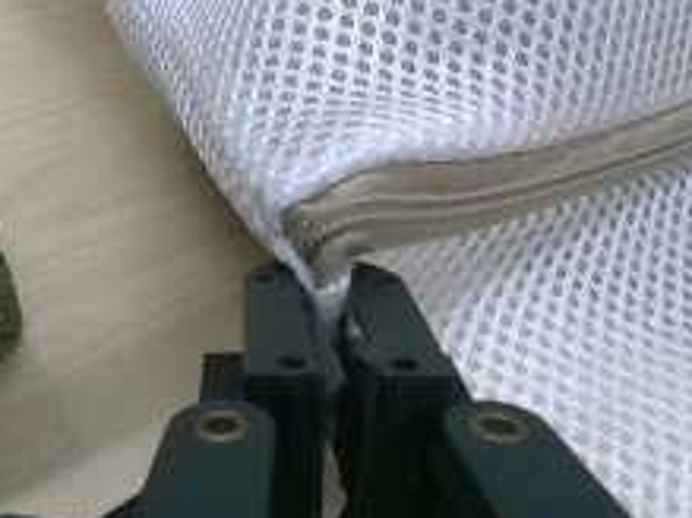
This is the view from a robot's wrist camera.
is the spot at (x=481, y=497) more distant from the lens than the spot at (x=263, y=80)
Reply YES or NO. NO.
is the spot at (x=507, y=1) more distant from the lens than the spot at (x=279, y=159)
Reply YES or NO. YES.
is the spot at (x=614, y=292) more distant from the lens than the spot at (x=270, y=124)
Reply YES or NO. YES.
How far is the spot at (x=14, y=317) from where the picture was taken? 148 millimeters.
